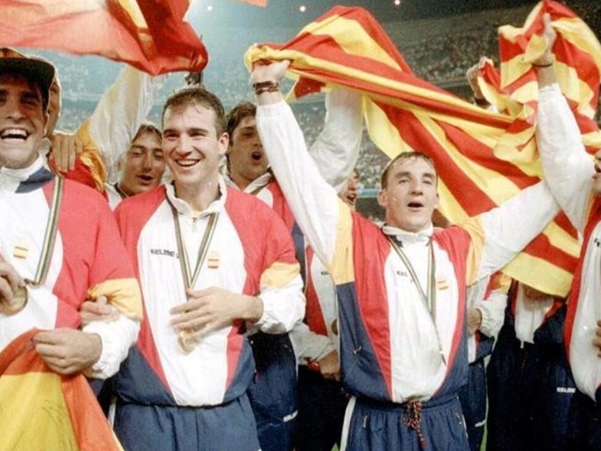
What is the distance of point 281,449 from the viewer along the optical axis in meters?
3.66

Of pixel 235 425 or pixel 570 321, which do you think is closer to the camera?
pixel 235 425

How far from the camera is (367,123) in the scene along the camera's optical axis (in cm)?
393

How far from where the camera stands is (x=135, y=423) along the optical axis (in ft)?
8.97

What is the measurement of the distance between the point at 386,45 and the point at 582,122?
1.22 m

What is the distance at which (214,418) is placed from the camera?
9.05 feet

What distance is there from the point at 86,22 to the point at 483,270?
225 cm

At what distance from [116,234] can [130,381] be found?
2.04 ft

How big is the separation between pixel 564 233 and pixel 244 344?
1.99 metres

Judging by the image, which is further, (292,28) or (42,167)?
(292,28)

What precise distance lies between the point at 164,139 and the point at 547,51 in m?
1.98

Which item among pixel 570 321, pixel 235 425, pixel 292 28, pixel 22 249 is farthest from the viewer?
pixel 292 28

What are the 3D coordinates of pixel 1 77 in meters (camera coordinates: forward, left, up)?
(2.44, 1.08, 0.53)

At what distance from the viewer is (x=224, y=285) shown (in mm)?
2891

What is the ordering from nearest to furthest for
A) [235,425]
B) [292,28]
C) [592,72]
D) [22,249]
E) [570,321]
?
1. [22,249]
2. [235,425]
3. [570,321]
4. [592,72]
5. [292,28]

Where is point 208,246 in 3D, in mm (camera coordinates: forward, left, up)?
(2901, 392, -91)

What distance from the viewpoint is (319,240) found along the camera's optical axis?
126 inches

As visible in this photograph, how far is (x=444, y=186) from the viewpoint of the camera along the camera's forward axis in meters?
3.89

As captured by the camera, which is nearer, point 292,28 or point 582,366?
point 582,366

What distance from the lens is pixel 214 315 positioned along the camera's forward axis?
2682 mm

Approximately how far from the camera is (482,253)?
354 centimetres

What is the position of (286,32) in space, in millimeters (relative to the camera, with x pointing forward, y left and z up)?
(30434, 611, 8520)

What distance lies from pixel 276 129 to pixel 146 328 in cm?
104
